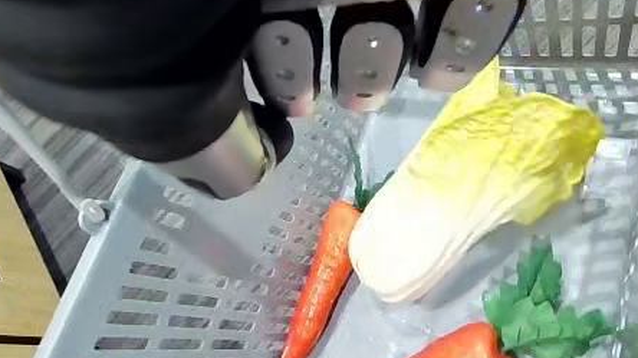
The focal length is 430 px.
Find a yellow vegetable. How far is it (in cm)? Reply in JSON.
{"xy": [502, 155], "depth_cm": 25.8}
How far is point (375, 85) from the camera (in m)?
0.104
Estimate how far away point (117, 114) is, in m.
0.069
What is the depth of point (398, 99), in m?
0.378
